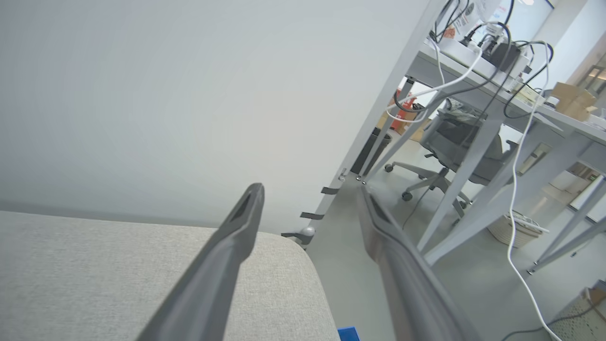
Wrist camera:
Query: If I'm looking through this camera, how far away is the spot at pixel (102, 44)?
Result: 12.2 inches
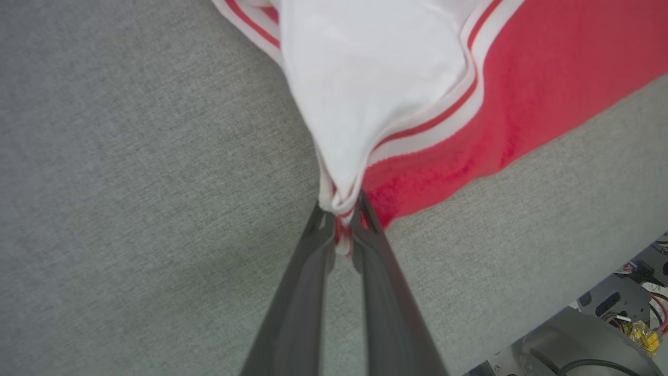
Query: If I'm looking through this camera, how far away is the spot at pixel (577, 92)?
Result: 5.1 inches
